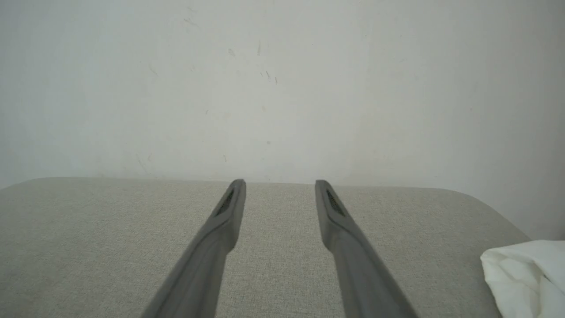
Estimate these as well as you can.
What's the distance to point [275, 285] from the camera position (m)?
0.229
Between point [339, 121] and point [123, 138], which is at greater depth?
point [123, 138]
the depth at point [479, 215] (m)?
0.345
